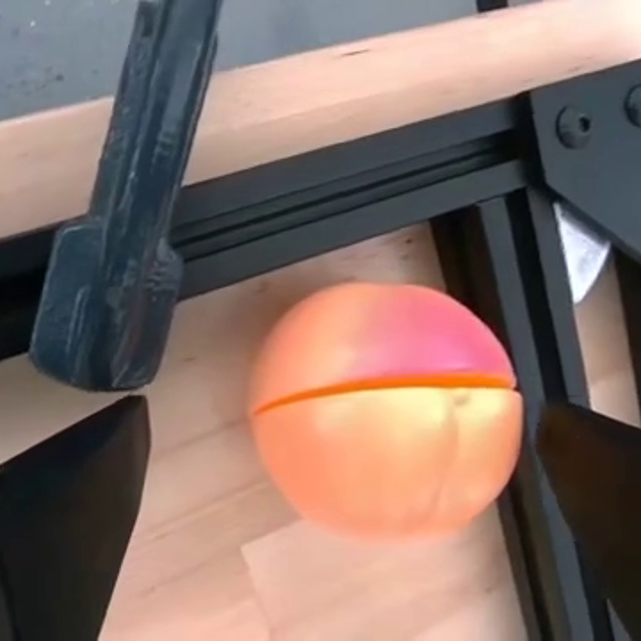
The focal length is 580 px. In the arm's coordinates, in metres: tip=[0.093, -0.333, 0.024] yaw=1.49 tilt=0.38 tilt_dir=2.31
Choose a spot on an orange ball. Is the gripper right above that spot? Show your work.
Orange ball: pixel (387, 410)
Going straight down, the gripper lands at: (337, 424)
Offset right in the picture: about 0.004 m
Offset up in the picture: about 0.006 m
Picture right, in the arm's axes = (cos(yaw), sin(yaw)) = (cos(1.49), sin(1.49)) = (0.081, 0.997)
Picture up, in the arm's axes = (-sin(yaw), cos(yaw)) = (-0.997, 0.081)
Move = offset right * picture right + offset up * picture up = 0.004 * (0.081, 0.997) + 0.006 * (-0.997, 0.081) = (-0.006, 0.004) m
Goal = tip + move = (0.093, -0.333) + (-0.006, 0.004) = (0.087, -0.329) m
Distance to move = sqrt((-0.006)^2 + 0.004^2) = 0.007 m
Lined up (within 0.02 m)? 0.007 < 0.02, so yes
